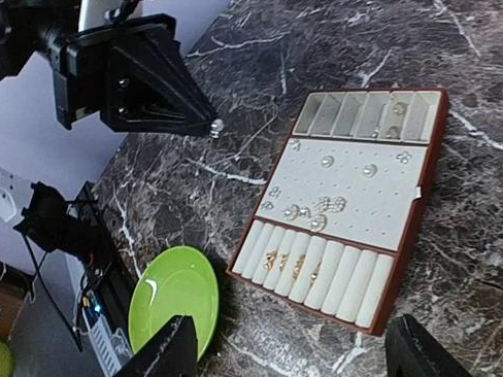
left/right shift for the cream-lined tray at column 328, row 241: Right: 2.9 cm.
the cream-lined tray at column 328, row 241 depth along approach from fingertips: 15.9 cm.
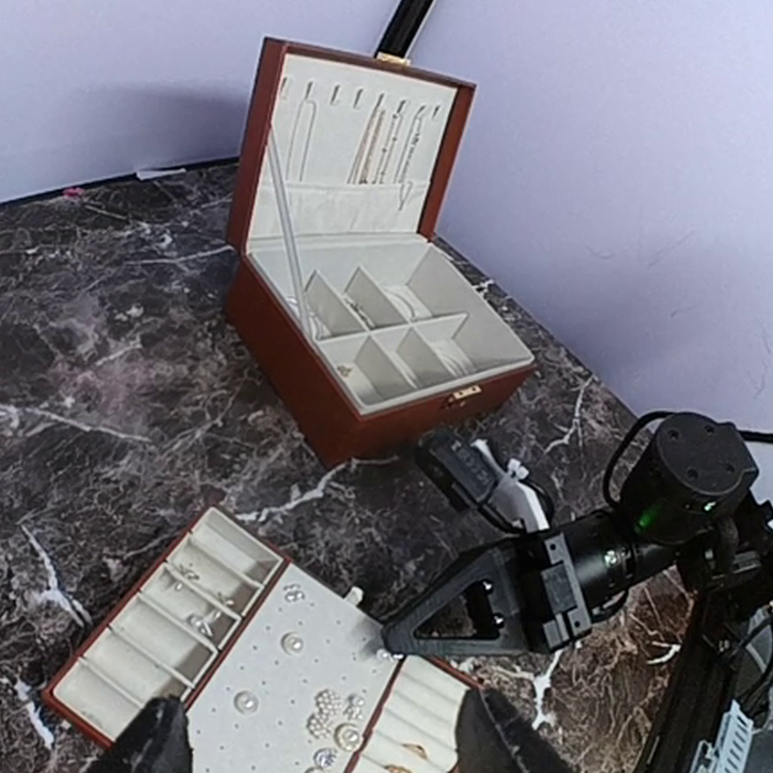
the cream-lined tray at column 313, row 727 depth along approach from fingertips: 13.5 cm.
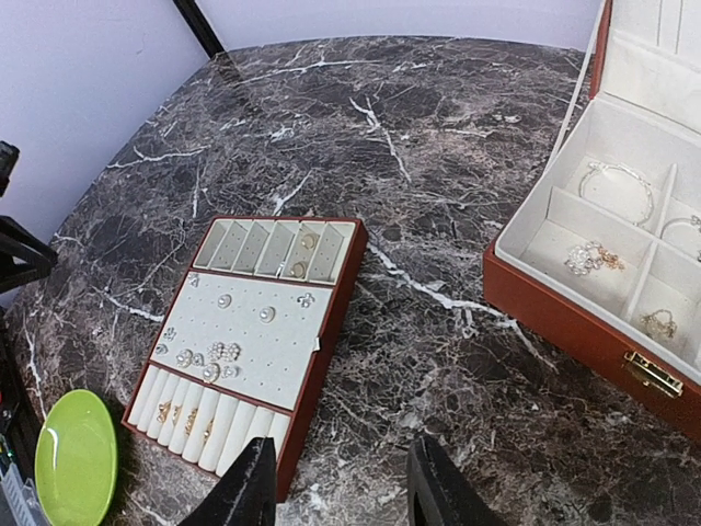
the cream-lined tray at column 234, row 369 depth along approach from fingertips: 13.1 cm.
